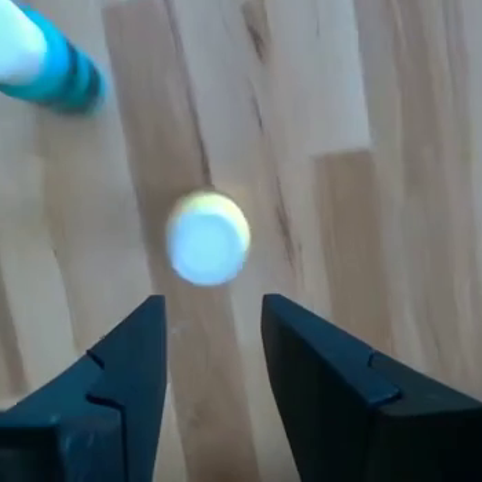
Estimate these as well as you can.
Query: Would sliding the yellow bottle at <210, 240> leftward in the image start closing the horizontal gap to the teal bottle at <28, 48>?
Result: yes
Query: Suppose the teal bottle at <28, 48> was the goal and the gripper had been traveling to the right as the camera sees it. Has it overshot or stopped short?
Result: overshot
